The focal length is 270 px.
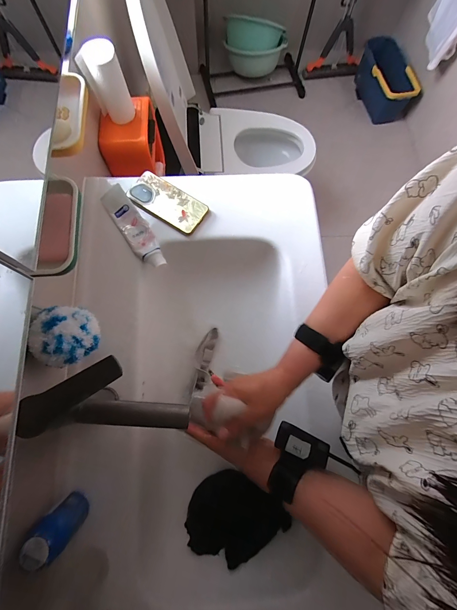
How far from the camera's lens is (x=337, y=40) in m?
1.632

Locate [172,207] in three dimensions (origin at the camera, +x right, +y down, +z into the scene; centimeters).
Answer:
(-11.5, -19.9, 55.9)

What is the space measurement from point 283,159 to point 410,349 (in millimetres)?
1260

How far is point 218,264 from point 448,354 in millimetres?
425

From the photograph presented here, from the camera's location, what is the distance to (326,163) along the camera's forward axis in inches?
63.25

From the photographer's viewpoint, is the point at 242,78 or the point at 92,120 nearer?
the point at 92,120

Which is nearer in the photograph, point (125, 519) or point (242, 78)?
point (125, 519)

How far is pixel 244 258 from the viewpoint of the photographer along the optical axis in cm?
56.2

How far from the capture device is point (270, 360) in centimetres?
59.4

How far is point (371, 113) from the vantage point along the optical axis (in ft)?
5.670

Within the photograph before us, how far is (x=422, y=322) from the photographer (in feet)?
0.716

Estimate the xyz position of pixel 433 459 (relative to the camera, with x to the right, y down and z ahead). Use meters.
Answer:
(0.165, 0.124, 0.220)

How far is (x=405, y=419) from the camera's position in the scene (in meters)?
0.233

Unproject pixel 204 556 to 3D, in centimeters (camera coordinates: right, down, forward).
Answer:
(-4.0, 42.8, 46.6)

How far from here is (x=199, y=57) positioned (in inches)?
64.14

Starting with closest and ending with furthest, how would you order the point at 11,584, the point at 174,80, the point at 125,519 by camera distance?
1. the point at 11,584
2. the point at 125,519
3. the point at 174,80

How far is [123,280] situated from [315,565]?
1.941 feet

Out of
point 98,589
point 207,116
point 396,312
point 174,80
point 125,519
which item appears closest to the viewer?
point 396,312

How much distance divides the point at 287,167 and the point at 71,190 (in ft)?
3.411

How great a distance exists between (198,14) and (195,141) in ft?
2.847

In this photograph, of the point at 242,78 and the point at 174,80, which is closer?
the point at 174,80

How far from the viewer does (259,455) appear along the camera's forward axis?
39.5 cm

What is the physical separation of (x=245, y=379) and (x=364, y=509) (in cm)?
19.2
